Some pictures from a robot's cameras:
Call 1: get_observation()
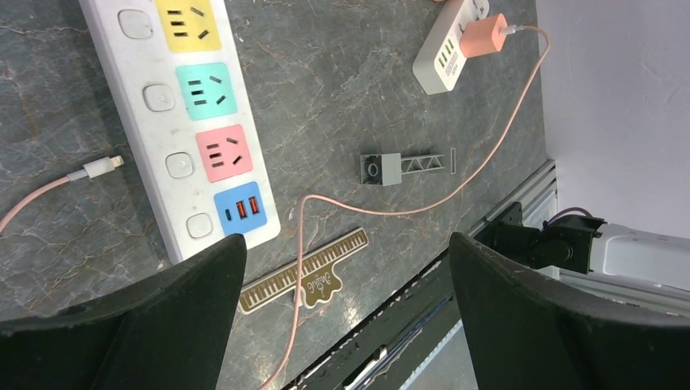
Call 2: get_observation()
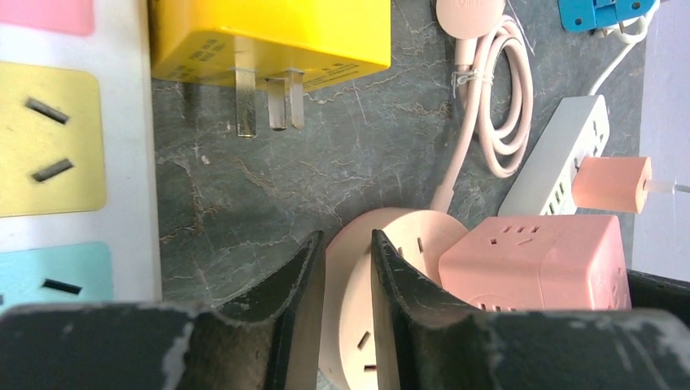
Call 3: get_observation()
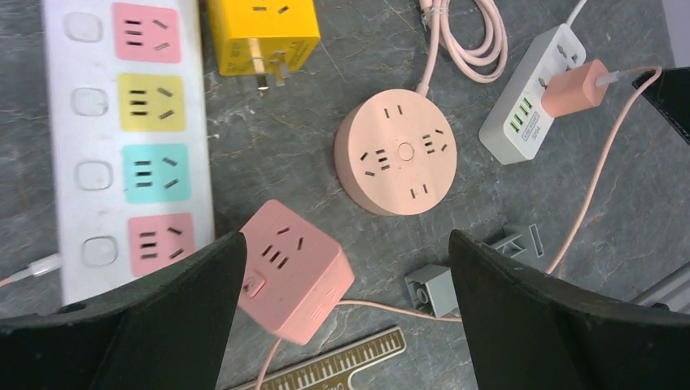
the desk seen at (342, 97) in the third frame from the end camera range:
34.6 centimetres
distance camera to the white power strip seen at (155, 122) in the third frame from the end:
21.0 centimetres
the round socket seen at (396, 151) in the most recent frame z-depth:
27.3 centimetres
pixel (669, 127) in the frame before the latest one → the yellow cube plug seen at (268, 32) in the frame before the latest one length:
65.3 centimetres
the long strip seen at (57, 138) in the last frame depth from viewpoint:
18.8 centimetres
